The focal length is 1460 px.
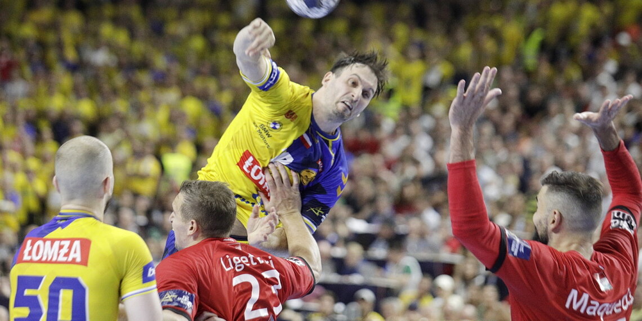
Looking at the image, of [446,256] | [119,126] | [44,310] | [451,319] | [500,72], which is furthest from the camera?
[500,72]

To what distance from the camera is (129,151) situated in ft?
98.6

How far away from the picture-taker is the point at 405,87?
37.1m

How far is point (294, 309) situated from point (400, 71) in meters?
15.7

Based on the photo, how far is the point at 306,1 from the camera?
1186 centimetres

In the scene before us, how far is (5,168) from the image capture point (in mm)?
26641

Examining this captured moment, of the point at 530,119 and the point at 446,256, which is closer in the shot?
the point at 446,256

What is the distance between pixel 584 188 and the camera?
9.09m

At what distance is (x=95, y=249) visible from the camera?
25.4 ft

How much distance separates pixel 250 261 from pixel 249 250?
0.21 m

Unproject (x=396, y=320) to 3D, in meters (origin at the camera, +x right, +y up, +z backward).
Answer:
(1.06, -2.24, -20.34)

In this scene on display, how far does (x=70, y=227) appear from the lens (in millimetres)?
7891

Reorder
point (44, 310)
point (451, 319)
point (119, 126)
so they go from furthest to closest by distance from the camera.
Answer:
point (119, 126), point (451, 319), point (44, 310)

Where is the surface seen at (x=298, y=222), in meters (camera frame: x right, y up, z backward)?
(-0.17, -0.48, -11.12)

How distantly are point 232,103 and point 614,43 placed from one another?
9903 mm

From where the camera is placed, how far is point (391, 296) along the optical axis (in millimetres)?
23703

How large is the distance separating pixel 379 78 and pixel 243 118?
1261mm

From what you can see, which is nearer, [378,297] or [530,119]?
[378,297]

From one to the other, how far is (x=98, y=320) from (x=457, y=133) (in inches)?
85.1

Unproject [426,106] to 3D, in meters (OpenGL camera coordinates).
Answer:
(2.62, 1.35, -36.09)

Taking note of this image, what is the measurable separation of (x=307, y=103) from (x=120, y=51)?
24.2 meters

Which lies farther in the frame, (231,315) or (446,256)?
(446,256)

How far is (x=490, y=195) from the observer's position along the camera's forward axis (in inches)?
1141
